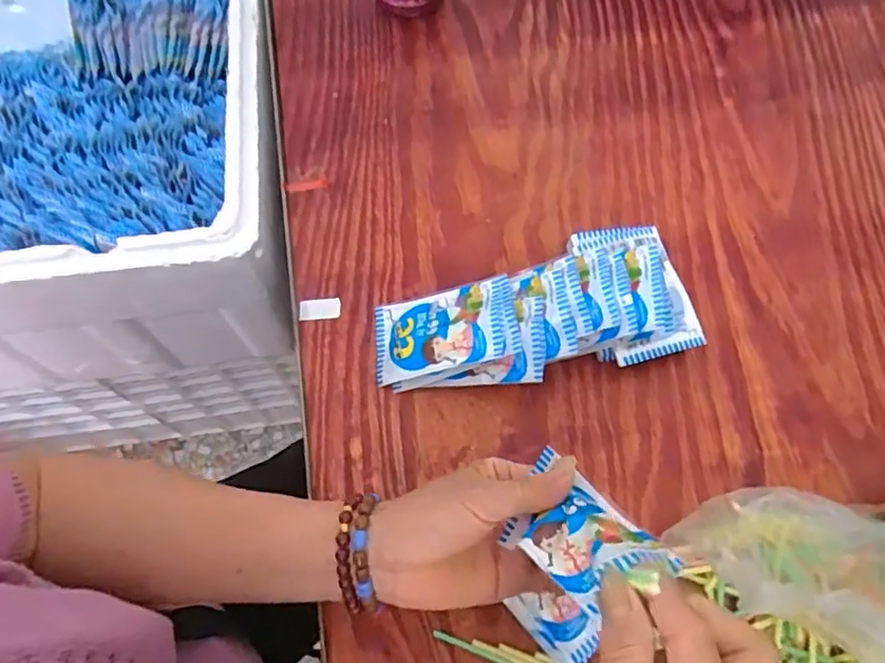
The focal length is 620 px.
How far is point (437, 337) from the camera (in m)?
0.453
